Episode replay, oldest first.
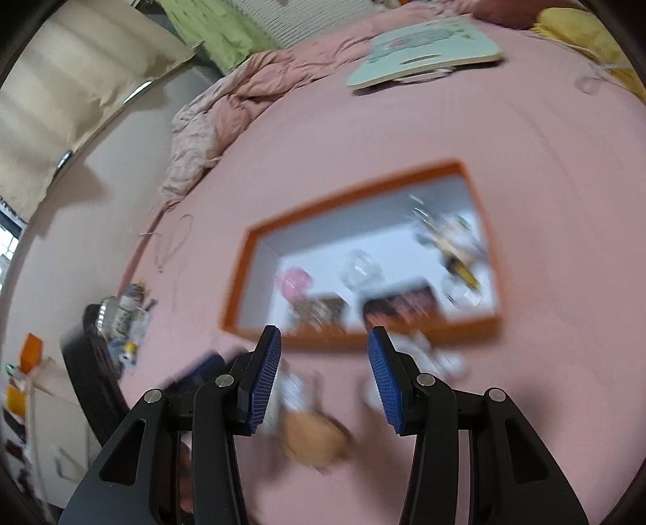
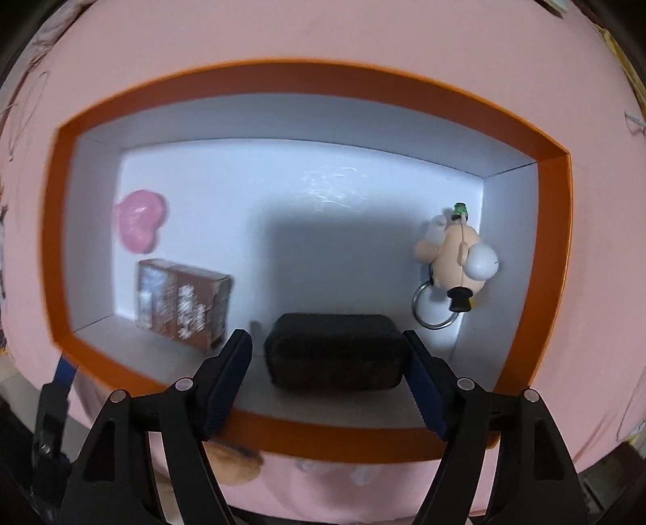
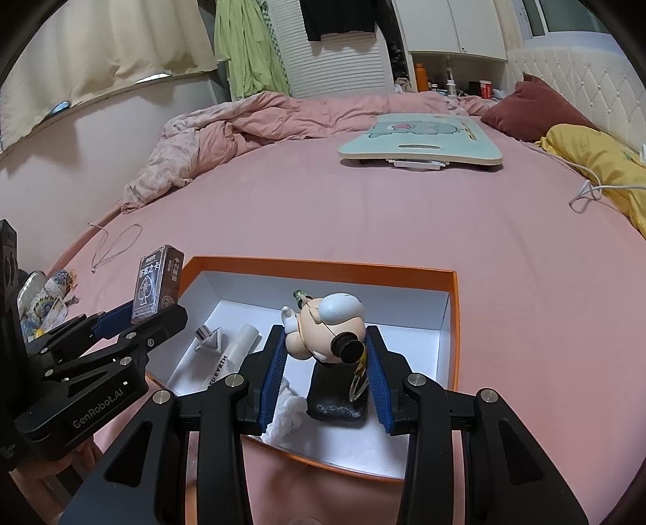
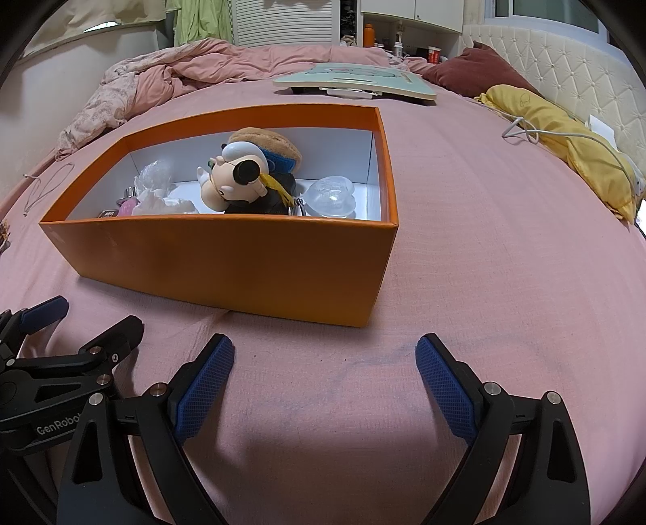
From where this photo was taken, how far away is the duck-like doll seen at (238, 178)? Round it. ~11 cm
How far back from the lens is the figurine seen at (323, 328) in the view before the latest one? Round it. ~10 cm
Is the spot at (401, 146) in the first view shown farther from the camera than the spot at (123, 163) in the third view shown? no
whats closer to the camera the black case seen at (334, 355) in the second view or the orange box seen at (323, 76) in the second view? the orange box
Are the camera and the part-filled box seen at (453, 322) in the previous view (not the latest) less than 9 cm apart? no
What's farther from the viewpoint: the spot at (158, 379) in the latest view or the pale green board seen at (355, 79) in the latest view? the pale green board seen at (355, 79) in the latest view
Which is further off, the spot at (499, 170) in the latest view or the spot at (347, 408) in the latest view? the spot at (499, 170) in the latest view
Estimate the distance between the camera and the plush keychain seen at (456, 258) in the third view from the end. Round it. ~11 cm
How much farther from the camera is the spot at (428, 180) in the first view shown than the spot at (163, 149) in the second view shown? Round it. 7 cm
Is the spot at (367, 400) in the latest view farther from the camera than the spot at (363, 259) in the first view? no
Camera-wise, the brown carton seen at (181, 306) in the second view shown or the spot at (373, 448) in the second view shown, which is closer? the spot at (373, 448) in the second view shown
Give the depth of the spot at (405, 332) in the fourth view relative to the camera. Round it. ~11 cm
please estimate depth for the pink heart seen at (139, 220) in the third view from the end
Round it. ~12 cm
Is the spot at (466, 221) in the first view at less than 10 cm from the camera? no
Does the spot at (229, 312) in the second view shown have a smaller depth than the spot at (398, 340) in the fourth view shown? no
